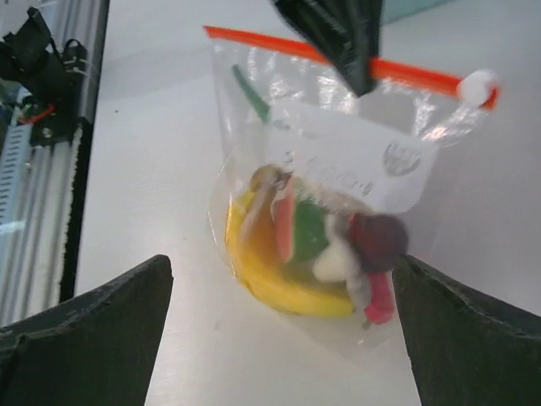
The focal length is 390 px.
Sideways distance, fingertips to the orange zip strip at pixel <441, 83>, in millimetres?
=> 88 millimetres to the right.
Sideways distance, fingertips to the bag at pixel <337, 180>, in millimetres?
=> 39 millimetres to the right.
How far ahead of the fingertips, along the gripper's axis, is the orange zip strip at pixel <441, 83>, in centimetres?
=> 11.1 centimetres more.
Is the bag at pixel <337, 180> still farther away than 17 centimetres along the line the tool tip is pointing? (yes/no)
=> No
